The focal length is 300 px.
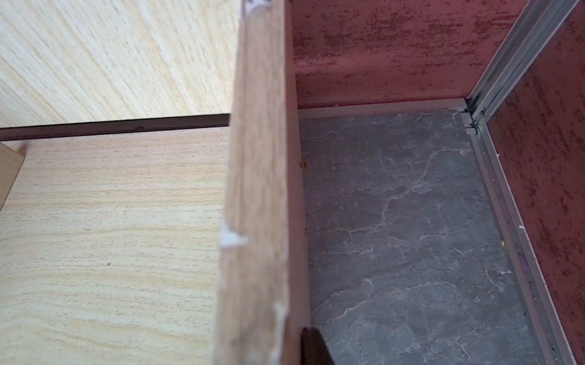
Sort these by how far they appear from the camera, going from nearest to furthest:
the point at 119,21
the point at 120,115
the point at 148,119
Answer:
the point at 119,21
the point at 120,115
the point at 148,119

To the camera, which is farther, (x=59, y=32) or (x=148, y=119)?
(x=148, y=119)

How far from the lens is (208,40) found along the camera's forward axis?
128 millimetres

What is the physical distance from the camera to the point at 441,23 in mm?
417

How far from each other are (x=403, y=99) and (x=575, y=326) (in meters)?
0.372

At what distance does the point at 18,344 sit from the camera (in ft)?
0.492

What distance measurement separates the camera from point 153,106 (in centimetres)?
16.1

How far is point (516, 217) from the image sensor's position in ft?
1.520

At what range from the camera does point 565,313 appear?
1.318 ft

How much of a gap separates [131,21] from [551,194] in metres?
0.510

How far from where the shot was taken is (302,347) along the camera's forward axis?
64mm

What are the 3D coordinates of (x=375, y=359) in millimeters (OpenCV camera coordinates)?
(97, 194, 360)

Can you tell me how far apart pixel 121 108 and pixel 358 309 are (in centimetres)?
34.0

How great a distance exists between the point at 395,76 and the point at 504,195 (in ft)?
0.778

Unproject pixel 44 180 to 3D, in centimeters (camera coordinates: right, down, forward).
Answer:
(-16.8, -0.1, 19.1)

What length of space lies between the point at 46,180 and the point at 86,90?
83 mm

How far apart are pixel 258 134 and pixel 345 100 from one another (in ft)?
1.636

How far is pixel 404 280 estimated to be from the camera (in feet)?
1.295

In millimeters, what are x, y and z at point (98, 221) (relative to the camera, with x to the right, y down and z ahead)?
(-119, 22, 175)

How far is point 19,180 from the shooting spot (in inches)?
7.58

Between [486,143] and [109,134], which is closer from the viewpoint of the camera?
[109,134]

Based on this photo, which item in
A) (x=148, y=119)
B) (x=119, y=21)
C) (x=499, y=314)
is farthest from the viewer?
(x=499, y=314)

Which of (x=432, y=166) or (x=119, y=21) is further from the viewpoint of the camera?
(x=432, y=166)
